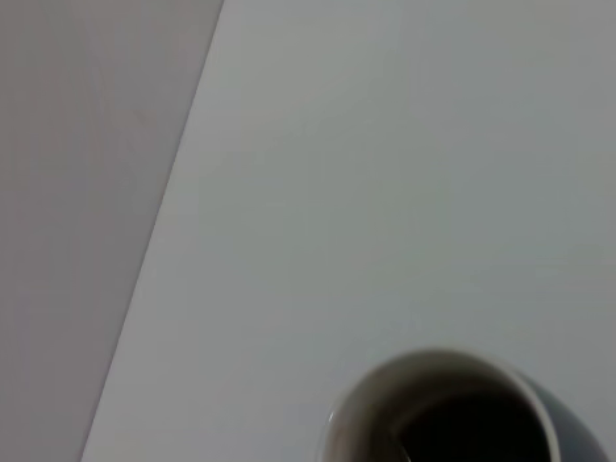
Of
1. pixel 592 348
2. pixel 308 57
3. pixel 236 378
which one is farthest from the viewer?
pixel 308 57

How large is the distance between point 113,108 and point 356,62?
151 millimetres

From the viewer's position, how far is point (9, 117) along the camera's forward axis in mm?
402

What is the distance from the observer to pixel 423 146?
441 mm

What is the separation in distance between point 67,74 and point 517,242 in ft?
0.837

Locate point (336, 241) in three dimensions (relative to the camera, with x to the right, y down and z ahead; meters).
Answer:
(0.015, 0.006, 0.438)

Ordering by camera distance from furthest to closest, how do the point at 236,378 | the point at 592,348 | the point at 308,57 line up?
the point at 308,57 → the point at 236,378 → the point at 592,348

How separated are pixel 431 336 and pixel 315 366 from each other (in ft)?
0.202

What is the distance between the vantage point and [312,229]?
450mm

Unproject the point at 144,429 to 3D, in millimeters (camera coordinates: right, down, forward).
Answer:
(-90, 109, 438)

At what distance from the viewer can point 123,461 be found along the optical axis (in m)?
0.435

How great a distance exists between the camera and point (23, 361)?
1.345 feet

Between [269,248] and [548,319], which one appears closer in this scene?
[548,319]

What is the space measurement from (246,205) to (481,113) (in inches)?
5.74

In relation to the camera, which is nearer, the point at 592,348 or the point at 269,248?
the point at 592,348

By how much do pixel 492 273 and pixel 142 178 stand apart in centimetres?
22.8

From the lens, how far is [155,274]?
1.606ft

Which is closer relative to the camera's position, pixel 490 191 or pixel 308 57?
pixel 490 191

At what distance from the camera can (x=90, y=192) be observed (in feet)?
1.491

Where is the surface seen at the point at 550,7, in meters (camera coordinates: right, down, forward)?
(0.133, -0.123, 0.447)

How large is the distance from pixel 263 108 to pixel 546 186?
0.196 meters

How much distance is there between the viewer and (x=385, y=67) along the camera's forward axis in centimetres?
48.4

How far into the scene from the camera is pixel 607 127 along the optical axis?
1.297ft
